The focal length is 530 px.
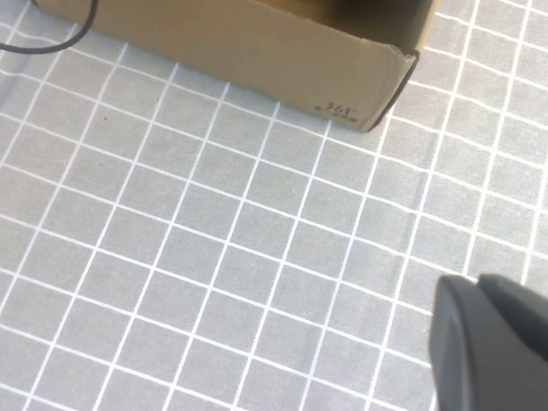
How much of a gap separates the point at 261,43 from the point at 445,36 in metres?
0.205

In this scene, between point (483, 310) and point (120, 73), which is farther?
point (120, 73)

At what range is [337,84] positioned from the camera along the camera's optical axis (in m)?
0.417

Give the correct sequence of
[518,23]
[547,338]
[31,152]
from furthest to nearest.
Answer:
1. [518,23]
2. [31,152]
3. [547,338]

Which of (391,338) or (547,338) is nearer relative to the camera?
(547,338)

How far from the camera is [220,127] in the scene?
465 mm

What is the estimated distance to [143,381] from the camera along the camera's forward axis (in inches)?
15.79

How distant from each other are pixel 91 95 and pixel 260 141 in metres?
0.150

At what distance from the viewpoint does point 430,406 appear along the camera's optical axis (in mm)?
413

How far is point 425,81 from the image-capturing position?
49.3 cm

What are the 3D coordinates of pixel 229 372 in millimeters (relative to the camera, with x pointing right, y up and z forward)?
(-34, -127, 408)

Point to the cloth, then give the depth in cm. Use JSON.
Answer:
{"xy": [212, 244], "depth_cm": 43.5}

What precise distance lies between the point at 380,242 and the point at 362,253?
1.9 centimetres

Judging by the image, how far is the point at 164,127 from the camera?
1.512 ft

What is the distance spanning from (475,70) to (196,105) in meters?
0.257

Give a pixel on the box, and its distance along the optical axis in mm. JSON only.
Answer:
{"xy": [257, 47], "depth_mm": 408}

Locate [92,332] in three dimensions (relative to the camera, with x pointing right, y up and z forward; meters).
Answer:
(-0.138, -0.097, 0.407)

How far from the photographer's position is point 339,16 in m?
0.501

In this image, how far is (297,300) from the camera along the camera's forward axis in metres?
0.427
